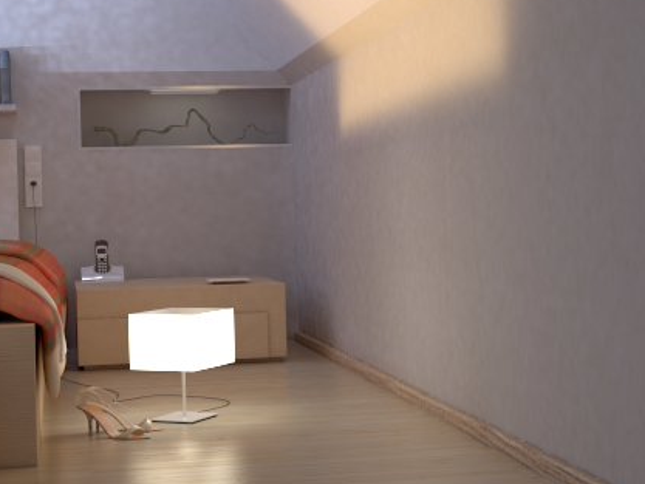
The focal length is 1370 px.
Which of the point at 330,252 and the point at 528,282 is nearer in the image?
the point at 528,282

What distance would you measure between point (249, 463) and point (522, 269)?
2.74ft

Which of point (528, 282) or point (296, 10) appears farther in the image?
point (296, 10)

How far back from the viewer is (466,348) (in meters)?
3.86

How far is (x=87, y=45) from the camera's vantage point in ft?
21.2

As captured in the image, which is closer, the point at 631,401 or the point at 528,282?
the point at 631,401

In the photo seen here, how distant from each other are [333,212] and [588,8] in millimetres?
2870

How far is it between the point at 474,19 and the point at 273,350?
2.35 metres

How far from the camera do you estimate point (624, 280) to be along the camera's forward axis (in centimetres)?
276

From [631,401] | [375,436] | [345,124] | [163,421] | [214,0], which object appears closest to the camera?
[631,401]

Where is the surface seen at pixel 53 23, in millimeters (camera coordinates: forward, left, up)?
(6437, 1269, 1028)

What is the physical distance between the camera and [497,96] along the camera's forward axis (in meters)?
3.52

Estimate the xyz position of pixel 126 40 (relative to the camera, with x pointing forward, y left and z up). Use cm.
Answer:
(650, 93, 96)

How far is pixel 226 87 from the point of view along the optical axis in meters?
6.59

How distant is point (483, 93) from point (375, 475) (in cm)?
106

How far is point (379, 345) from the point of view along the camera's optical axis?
4927mm

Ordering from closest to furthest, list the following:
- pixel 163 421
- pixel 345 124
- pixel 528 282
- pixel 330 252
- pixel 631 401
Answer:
1. pixel 631 401
2. pixel 528 282
3. pixel 163 421
4. pixel 345 124
5. pixel 330 252

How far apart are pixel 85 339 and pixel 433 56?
217 cm

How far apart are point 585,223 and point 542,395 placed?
0.51 m

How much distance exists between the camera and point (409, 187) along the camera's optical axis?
14.6ft

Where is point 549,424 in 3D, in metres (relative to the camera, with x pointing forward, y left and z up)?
(3.21, -0.53, -0.43)

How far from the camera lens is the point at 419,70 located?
4.27m

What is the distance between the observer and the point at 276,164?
21.8ft
